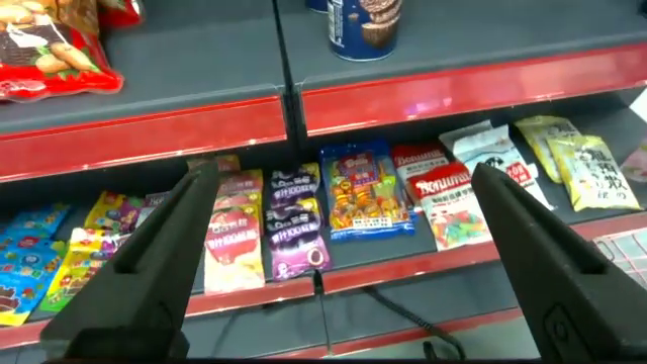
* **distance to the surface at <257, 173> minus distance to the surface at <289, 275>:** 13.2 cm
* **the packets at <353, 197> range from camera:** 67.3 cm
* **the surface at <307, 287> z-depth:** 62.2 cm
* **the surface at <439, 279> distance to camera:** 101.1 cm
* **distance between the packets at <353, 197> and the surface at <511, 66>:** 41.0 cm
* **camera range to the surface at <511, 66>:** 30.0 cm
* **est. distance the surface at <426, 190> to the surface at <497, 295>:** 54.6 cm
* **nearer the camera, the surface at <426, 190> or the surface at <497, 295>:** the surface at <426, 190>
